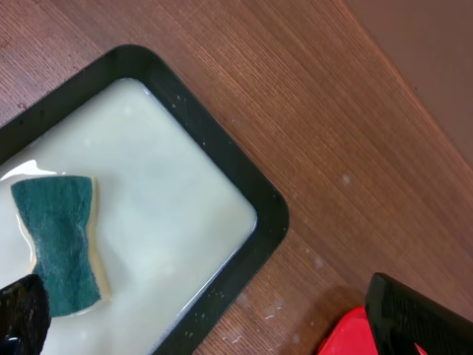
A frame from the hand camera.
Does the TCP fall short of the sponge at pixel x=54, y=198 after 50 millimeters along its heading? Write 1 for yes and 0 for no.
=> 1
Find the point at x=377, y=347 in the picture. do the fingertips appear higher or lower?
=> higher
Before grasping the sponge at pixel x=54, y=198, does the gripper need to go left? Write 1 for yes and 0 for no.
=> 1
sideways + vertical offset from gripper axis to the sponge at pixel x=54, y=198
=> left by 96 millimeters and down by 28 millimeters
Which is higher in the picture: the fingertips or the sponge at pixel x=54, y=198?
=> the sponge at pixel x=54, y=198
